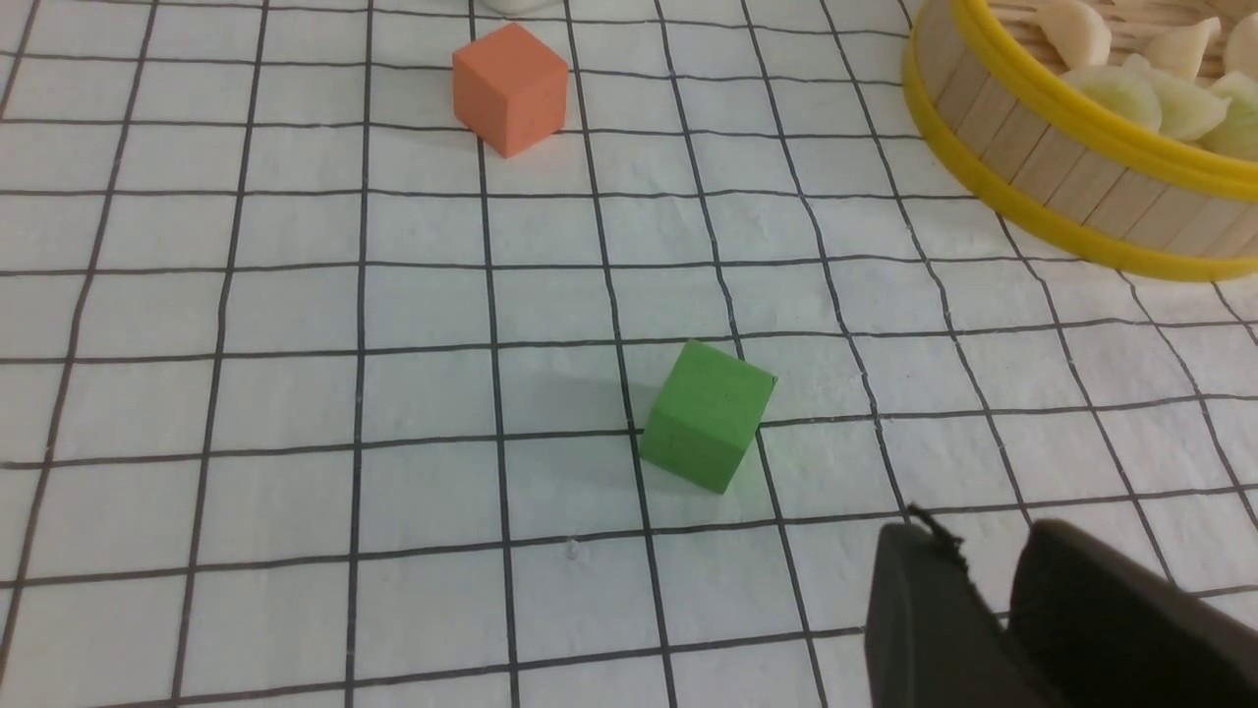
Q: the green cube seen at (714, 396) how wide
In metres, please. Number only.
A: 0.034
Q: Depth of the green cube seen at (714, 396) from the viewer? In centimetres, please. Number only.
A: 30.0
